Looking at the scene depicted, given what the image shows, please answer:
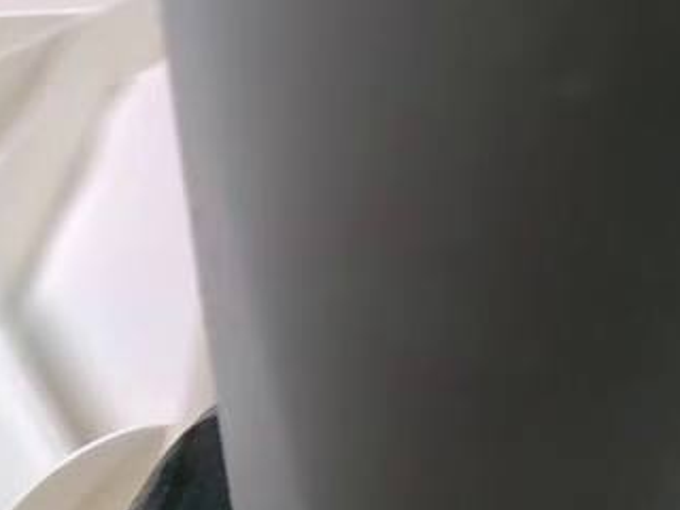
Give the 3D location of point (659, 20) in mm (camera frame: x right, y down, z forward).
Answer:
(16, -12, 44)

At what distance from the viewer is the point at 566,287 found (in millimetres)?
50

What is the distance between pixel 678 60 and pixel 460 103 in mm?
12

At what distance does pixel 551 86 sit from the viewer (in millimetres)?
46

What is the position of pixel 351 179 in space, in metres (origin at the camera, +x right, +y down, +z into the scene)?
(0.001, -0.004, 0.051)

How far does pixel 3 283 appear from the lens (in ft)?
0.992

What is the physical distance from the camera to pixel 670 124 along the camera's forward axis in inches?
1.80

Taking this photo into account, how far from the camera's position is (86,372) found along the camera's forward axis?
0.264m

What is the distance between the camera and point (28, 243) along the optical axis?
32.4 cm

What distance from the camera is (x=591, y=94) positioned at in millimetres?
46

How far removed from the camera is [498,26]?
0.045 meters

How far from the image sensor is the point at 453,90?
4.7 cm

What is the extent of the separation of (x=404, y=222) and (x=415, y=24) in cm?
1.1

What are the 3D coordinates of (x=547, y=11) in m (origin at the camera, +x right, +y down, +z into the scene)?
(0.011, -0.012, 0.045)
